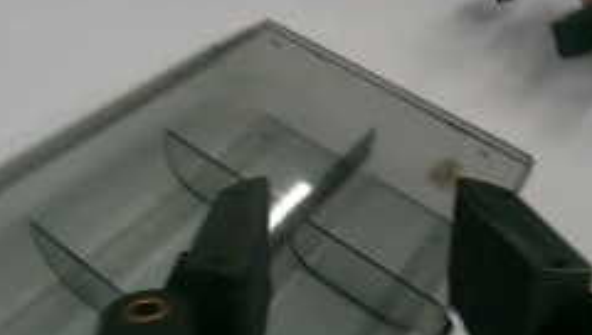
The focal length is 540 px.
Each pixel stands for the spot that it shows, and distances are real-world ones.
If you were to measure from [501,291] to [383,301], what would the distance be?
4.47 inches

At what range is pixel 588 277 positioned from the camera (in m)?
0.07

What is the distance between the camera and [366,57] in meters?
0.31

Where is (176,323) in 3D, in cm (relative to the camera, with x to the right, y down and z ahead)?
(-1.5, 1.9, 6.5)

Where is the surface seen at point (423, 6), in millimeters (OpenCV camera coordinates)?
(87, -110, 366)

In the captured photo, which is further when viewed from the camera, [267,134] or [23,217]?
[267,134]

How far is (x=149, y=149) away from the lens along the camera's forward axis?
20.7 centimetres

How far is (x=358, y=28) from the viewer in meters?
0.34

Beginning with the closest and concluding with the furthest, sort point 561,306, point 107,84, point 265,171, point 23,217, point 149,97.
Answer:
point 561,306, point 23,217, point 149,97, point 265,171, point 107,84

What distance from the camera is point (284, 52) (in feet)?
0.77

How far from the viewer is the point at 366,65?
307 millimetres

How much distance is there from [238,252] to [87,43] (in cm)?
24.5

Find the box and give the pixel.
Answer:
[164,262]

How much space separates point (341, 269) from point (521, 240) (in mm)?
118

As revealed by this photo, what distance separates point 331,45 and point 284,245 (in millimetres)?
155

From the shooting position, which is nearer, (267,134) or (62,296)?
(62,296)

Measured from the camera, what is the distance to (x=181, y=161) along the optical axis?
214mm

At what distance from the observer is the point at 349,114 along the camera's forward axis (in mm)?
232
